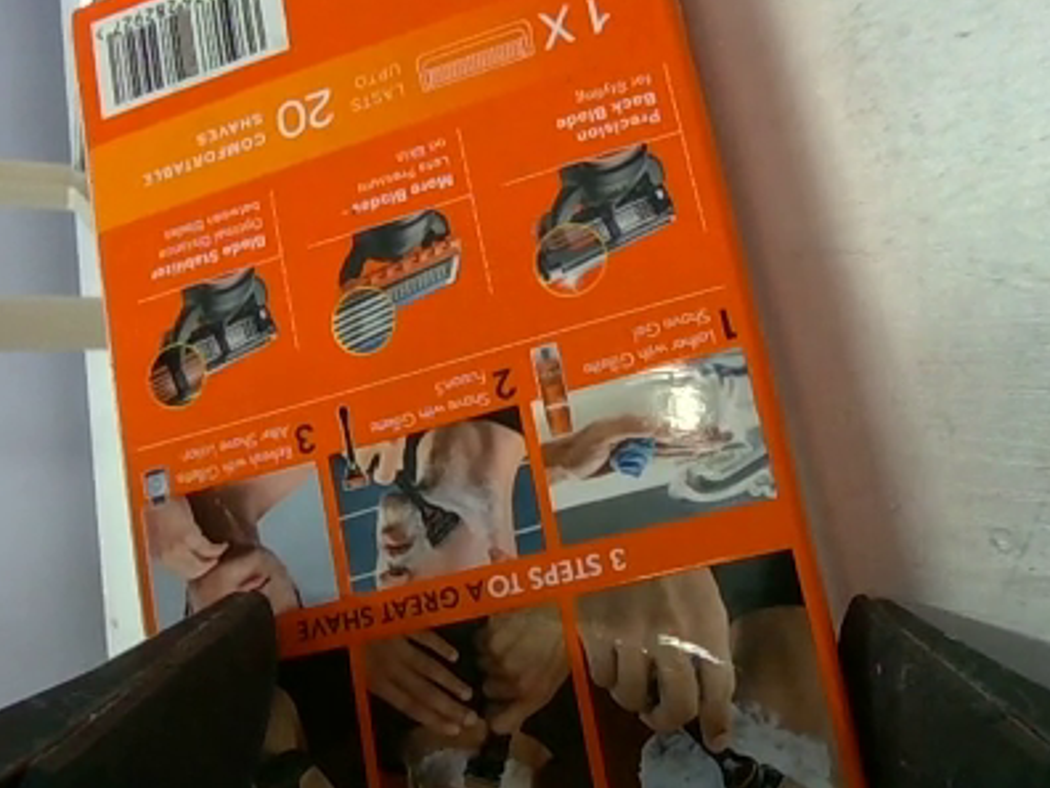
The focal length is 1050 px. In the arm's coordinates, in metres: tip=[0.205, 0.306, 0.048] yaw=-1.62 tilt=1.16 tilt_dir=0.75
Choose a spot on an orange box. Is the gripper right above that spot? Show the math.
Orange box: pixel (441, 362)
Going straight down, the gripper lands at: (536, 608)
Gap right in the picture ≈ -0.011 m
Gap up in the picture ≈ 0.035 m
Picture right, in the arm's axes = (cos(yaw), sin(yaw)) = (cos(-1.62), sin(-1.62)) = (-0.049, -0.999)
Picture up, in the arm's axes = (-sin(yaw), cos(yaw)) = (0.999, -0.049)
Move = gap right × picture right + gap up × picture up = -0.011 × (-0.049, -0.999) + 0.035 × (0.999, -0.049) = (0.036, 0.009) m
New position = tip + move = (0.205, 0.306) + (0.036, 0.009) = (0.241, 0.315) m
Length of the move = √(0.036² + 0.009²) = 0.037 m
Lined up (within 0.02 m)? 0.037 ≥ 0.02, so no
